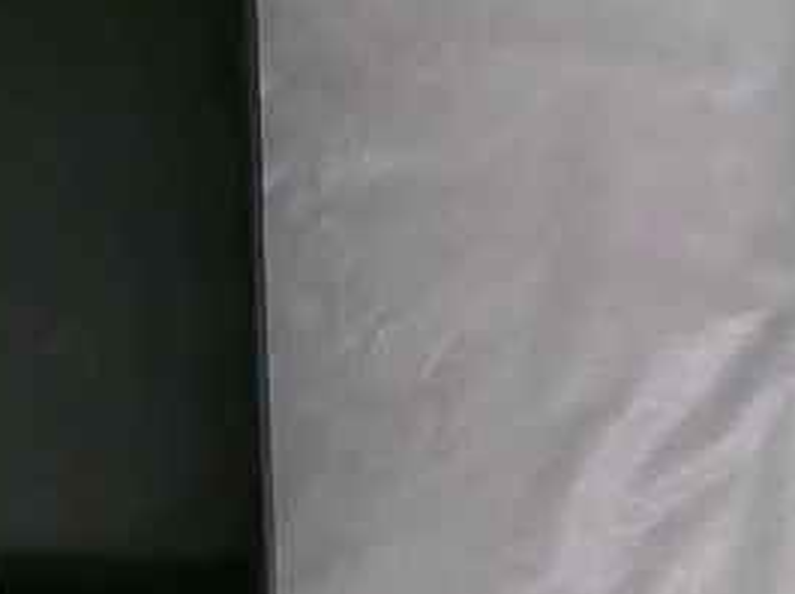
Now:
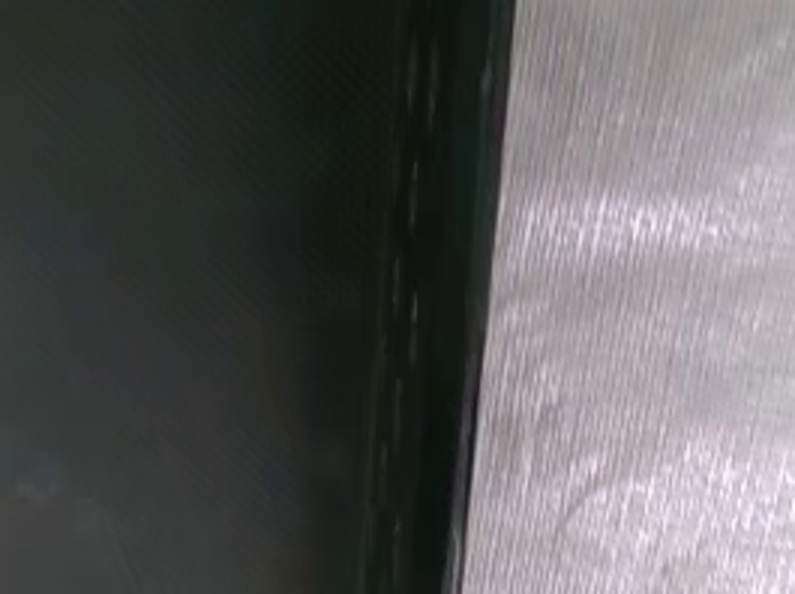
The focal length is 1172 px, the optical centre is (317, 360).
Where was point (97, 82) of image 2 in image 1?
[80, 106]
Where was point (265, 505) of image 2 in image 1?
[193, 347]
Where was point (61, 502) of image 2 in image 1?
[73, 356]
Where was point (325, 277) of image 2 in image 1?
[216, 206]
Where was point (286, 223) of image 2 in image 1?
[191, 177]
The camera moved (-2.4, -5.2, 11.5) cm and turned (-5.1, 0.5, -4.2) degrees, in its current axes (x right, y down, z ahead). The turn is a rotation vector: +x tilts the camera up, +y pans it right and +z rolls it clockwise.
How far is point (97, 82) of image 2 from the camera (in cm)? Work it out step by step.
Match in image 1: (80, 106)
Lens distortion: small
With the camera's turn undone = (80, 106) rotated by (5.1, -0.5, 4.2) degrees = (87, -24)
Shift in y = -24 - 82 = -106 px
Pixels from centre = -24 - 360 = -384 px
Depth = (focal length * move down - pixels from centre * move ahead) / shift = (1172 * (-5.2) - (-384) * 11.5) / (-106) = (-6094.4 - (-4416)) / (-106) = -1678.4 / (-106) = 15.8 cm
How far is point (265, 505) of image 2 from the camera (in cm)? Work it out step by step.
Match in image 1: (193, 347)
Lens distortion: small
With the camera's turn undone = (193, 347) rotated by (5.1, -0.5, 4.2) degrees = (187, 233)
Shift in y = 233 - 505 = -272 px
Pixels from centre = 233 - 360 = -127 px
Depth = (focal length * move down - pixels from centre * move ahead) / shift = (1172 * (-5.2) - (-127) * 11.5) / (-272) = (-6094.4 - (-1460.5)) / (-272) = -4633.9 / (-272) = 17.0 cm
